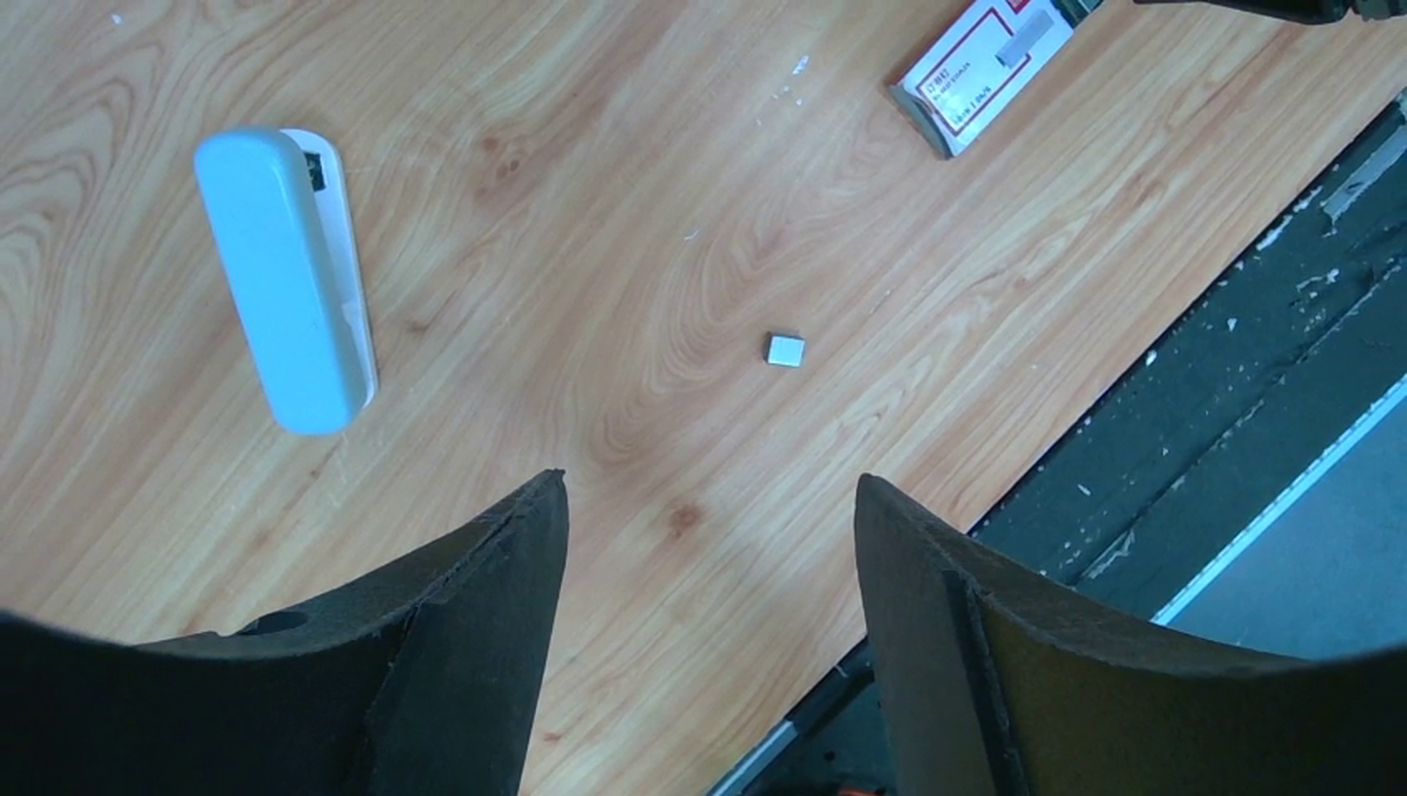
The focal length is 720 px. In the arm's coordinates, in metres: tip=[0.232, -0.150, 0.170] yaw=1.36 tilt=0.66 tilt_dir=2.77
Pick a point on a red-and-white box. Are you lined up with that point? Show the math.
Red-and-white box: at (984, 58)
Where the gripper would land if lowered straight down: (664, 355)
Offset right in the image ≈ 0.127 m
Offset up in the image ≈ 0.120 m
Image right, in the arm's axes = (cos(yaw), sin(yaw)) = (cos(1.36), sin(1.36)) = (0.209, 0.978)
Image up, in the arm's axes = (-sin(yaw), cos(yaw)) = (-0.978, 0.209)
Move = offset right · image right + offset up · image up = 0.127 · (0.209, 0.978) + 0.120 · (-0.978, 0.209) = (-0.091, 0.149) m
New position = tip + move = (0.232, -0.150) + (-0.091, 0.149) = (0.141, -0.001) m
Distance to move = √((-0.091)² + 0.149²) = 0.175 m
Lined up (within 0.02 m)? 0.175 ≥ 0.02, so no
